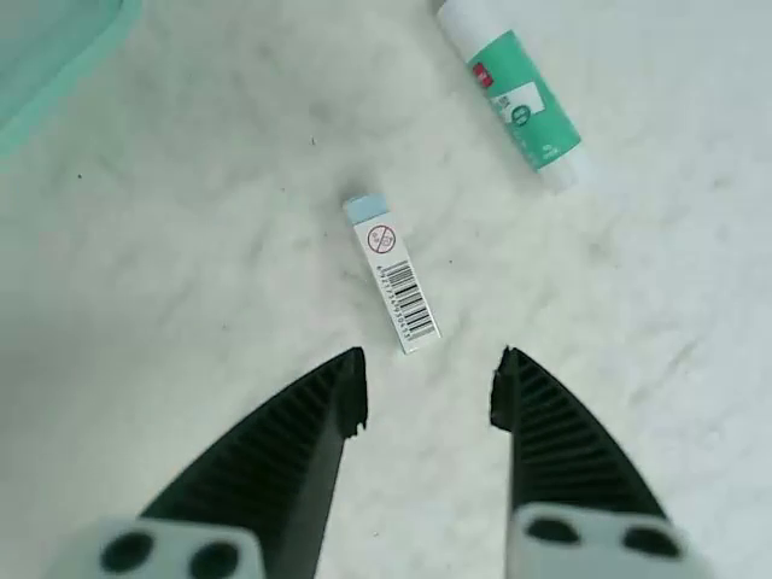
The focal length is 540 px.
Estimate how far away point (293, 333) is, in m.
0.21
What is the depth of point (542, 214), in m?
0.22
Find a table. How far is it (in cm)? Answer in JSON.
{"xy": [181, 241], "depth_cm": 19.9}
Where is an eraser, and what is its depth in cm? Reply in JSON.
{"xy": [393, 275], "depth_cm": 19.8}
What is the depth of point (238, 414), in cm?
20.7
